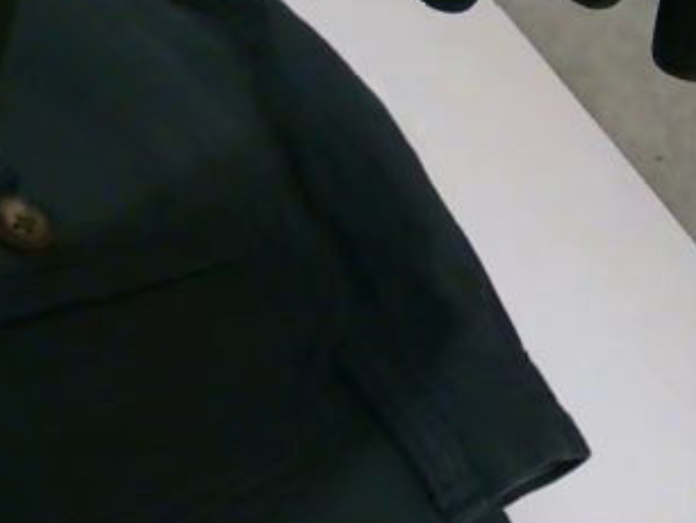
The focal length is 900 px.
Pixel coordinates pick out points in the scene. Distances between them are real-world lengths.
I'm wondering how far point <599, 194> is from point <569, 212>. 60 mm
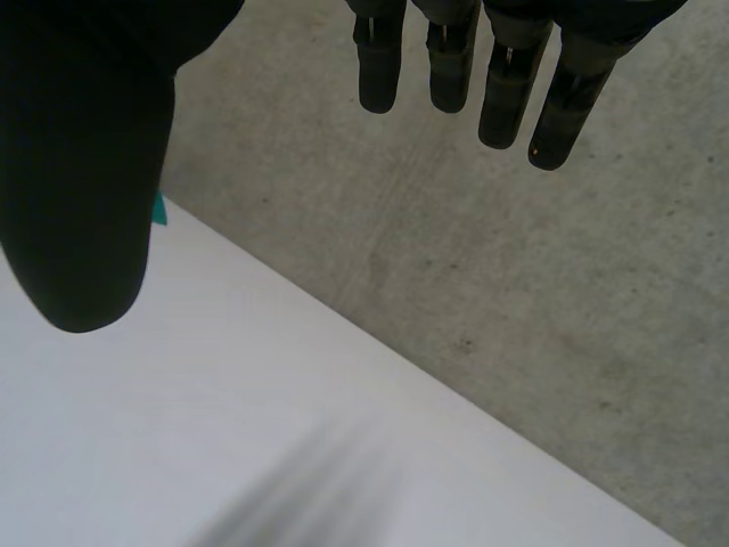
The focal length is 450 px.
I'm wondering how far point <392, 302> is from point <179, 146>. 509 mm
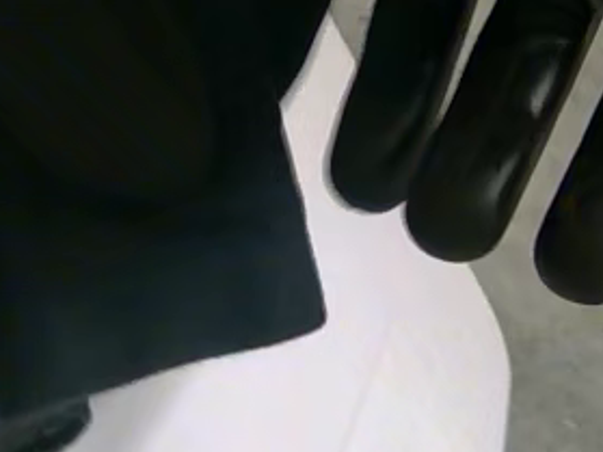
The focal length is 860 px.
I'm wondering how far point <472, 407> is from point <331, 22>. 261 mm
